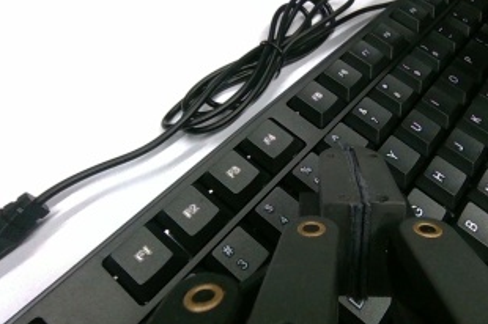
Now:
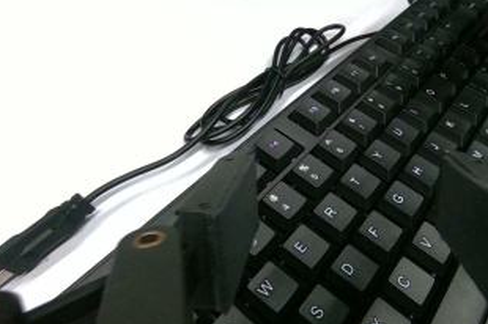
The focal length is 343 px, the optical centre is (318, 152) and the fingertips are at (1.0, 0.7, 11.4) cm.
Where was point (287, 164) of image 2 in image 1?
[285, 164]
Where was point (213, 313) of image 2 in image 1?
out of view
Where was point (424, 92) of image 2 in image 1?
[446, 78]
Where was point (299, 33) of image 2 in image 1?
[301, 0]
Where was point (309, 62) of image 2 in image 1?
[311, 35]
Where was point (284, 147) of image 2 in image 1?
[282, 142]
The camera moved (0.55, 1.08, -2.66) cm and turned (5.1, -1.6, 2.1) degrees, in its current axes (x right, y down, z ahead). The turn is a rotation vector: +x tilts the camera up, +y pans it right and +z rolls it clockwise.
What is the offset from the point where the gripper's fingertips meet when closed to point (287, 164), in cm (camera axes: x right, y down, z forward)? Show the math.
Same point in image 1: (285, 164)
Lens distortion: small
Without the rotation = (285, 164) rotated by (-5.1, 1.6, -2.1) degrees = (295, 196)
Parallax in y = 196 − 164 = 32 px
Pixels from centre = 196 − 152 = 44 px
Depth = (focal length × move down − pixels from centre × move ahead) ÷ parallax = (343 × 1.08 − 44 × (-2.66)) ÷ 32 = (370.44 − (-117.04)) ÷ 32 = 487.48 ÷ 32 = 15.2 cm
Right of the camera = (x − centre x) × depth ÷ focal length = (287 − 318) × 15.2 ÷ 343 = -1.4 cm
Down from the camera = (y − centre y) × depth ÷ focal length = (164 − 152) × 15.2 ÷ 343 = 0.5 cm
From the fingertips = (right, down, depth) − fingertips = (-1.4, 0.5, 15.2) − (1.0, 0.7, 11.4) = (-2.4, -0.2, 3.8) cm
If I closed now, would that point be between the fingertips? no
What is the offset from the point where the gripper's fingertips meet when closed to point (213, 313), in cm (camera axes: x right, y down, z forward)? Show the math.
Same point in image 1: out of view, so can't triangulate
Depth ≈ 11.4 cm
Right of the camera = (x − centre x) × depth ÷ focal length = (213 − 318) × 11.4 ÷ 343 = -3.5 cm
Down from the camera = (y − centre y) × depth ÷ focal length = (313 − 152) × 11.4 ÷ 343 = 5.4 cm
From the fingertips = (right, down, depth) − fingertips = (-3.5, 5.4, 11.4) − (1.0, 0.7, 11.4) = (-4.5, 4.7, 0.0) cm
If I closed now, would that point be between the fingertips? no
